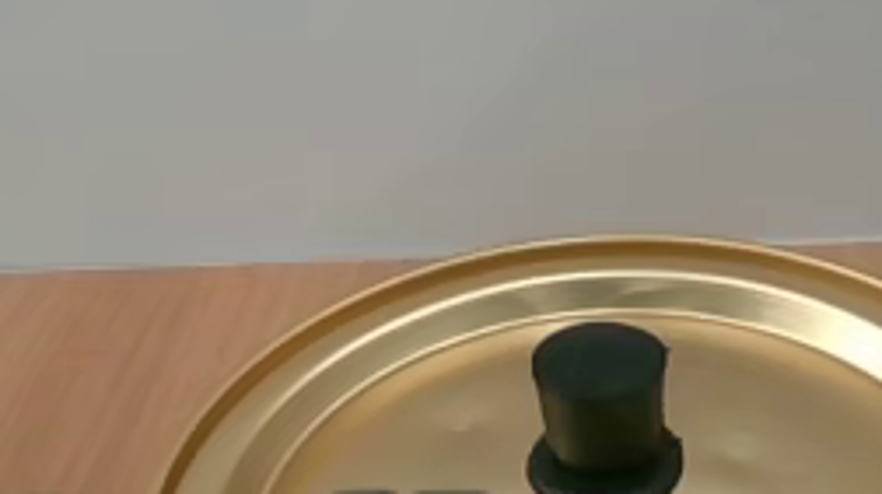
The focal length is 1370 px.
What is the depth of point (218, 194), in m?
0.436
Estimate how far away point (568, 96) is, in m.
0.419
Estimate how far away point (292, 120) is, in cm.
42.3
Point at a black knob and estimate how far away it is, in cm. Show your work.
Position in the image: (607, 460)
Edge pixels: (544, 418), (663, 418)
Apparent span = 663 − 544 = 119 px
Physical span ≈ 2.0 cm
Distance = focal length × physical span / apparent span = 1370 × 2.0 / 119 = 23.0 cm
